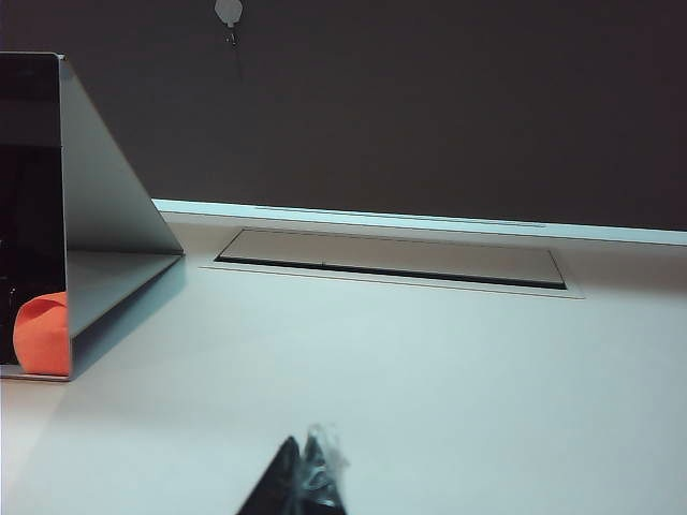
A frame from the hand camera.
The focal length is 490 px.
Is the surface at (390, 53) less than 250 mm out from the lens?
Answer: No
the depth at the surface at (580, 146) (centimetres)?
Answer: Maybe 54.9 cm.
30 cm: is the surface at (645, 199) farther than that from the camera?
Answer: Yes
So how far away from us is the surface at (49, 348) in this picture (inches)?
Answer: Maybe 13.8 in.
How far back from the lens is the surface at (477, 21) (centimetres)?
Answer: 50.8 cm or so.
